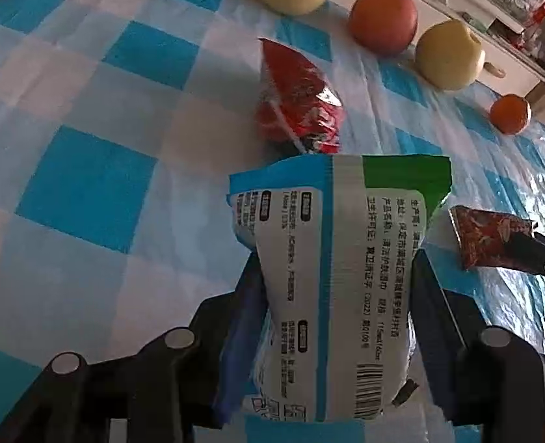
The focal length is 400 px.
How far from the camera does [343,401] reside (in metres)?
0.109

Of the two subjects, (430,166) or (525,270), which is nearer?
(430,166)

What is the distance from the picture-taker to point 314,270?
0.107 m

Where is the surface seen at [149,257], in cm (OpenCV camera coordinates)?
(-5.3, 1.7, 16.7)

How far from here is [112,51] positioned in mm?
221

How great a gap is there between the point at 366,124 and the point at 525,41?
1614mm

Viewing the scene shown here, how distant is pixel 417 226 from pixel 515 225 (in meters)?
0.191

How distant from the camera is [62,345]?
0.429 feet

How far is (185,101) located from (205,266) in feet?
0.346

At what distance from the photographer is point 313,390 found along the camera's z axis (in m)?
0.110

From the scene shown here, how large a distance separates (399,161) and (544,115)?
1939 mm

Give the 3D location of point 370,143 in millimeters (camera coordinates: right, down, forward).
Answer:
(72, -57, 284)

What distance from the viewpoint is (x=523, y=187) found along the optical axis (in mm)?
365

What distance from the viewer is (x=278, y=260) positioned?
4.30 inches

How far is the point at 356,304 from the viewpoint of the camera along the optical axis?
106 mm

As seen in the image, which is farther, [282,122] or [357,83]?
[357,83]

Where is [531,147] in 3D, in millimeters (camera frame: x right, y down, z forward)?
(340, -89, 440)

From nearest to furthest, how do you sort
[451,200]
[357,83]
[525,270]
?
[525,270] → [451,200] → [357,83]

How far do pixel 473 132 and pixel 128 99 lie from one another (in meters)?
0.346

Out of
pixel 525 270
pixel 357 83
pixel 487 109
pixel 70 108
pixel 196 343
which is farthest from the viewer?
pixel 487 109

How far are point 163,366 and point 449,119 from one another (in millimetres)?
383

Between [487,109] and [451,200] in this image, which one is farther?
[487,109]

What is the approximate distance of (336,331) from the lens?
0.107 meters
